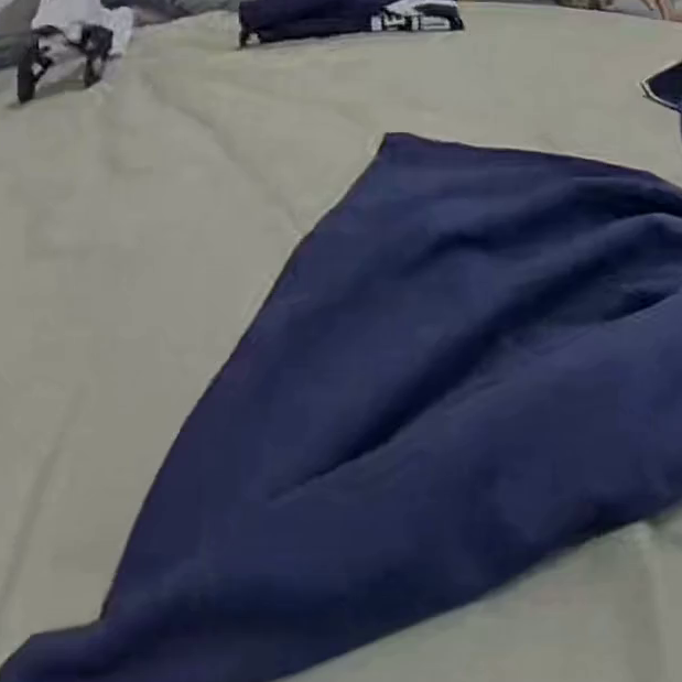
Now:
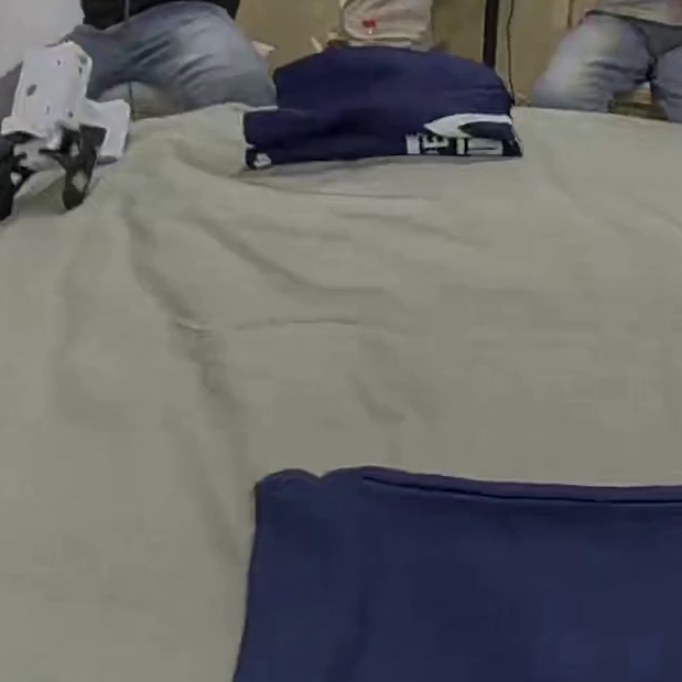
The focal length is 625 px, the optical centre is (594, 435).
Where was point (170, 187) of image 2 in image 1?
[175, 66]
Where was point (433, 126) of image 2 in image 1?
[392, 7]
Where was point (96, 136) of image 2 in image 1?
[106, 35]
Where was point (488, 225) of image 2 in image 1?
[434, 66]
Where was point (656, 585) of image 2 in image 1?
[526, 208]
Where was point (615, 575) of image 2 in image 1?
[499, 203]
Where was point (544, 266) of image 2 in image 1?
[475, 85]
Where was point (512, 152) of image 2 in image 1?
[458, 27]
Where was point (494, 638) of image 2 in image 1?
[414, 228]
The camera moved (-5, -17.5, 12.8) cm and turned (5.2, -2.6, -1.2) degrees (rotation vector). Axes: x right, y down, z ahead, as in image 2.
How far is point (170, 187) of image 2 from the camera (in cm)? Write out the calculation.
Same point in image 1: (175, 66)
Lens distortion: too large to triangulate
Depth by eye ≈ 54.5 cm
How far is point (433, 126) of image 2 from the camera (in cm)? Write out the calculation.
Same point in image 1: (392, 7)
Lens distortion: too large to triangulate
Depth by eye ≈ 61.6 cm
